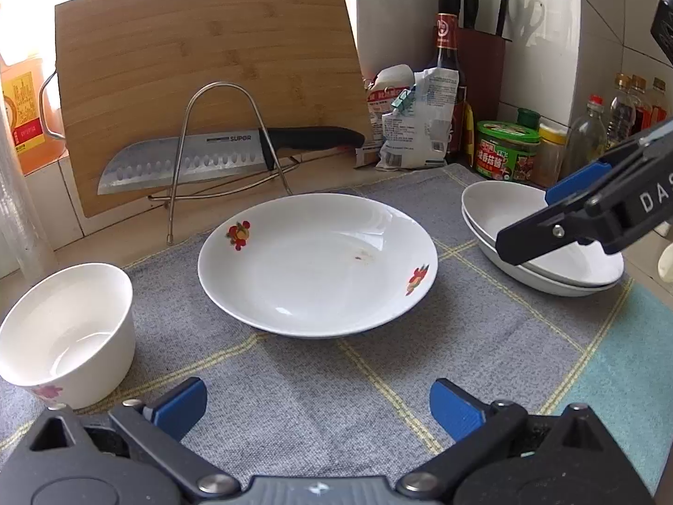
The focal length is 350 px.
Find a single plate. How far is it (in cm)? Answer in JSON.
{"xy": [318, 266], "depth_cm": 28.7}
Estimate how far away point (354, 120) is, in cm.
39.1
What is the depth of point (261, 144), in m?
0.33
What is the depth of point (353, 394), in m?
0.20
